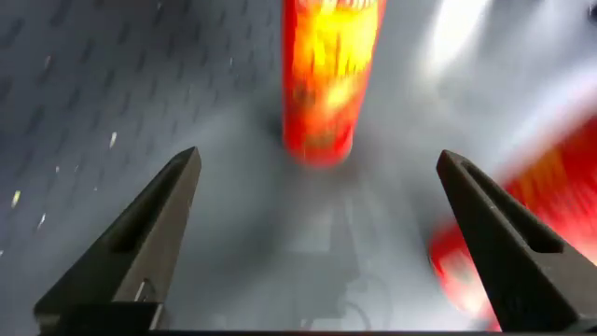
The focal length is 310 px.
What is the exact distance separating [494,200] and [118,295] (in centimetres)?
11.0

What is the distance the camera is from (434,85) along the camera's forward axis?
0.330 meters

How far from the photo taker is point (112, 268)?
71 mm

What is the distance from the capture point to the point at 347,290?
0.728 feet

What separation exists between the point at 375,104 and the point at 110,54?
0.241 metres

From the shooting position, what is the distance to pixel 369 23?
0.547ft

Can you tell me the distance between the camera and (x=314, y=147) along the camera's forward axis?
25.1 centimetres

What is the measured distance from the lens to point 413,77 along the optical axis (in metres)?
0.337

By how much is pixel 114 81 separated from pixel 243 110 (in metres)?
0.120

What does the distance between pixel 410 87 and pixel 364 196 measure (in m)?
0.148

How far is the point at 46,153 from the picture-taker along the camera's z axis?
0.229m

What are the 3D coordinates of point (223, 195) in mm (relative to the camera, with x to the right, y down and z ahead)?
(-67, 18, 266)

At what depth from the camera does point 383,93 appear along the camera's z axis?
324 mm

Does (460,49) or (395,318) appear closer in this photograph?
(395,318)

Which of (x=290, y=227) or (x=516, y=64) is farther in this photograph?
(x=516, y=64)

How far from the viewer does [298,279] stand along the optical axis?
227mm

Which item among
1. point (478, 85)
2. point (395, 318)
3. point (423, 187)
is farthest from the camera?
point (478, 85)

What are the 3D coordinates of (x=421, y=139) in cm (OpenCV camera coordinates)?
(11.7, -3.4, 29.0)

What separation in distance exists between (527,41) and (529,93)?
0.097 meters

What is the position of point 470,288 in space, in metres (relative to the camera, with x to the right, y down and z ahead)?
(0.122, 0.081, 0.216)

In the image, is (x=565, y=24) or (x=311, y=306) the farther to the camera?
(x=565, y=24)

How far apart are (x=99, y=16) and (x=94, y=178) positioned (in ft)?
0.445

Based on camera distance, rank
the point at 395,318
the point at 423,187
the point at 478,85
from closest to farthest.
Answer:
the point at 395,318 < the point at 423,187 < the point at 478,85
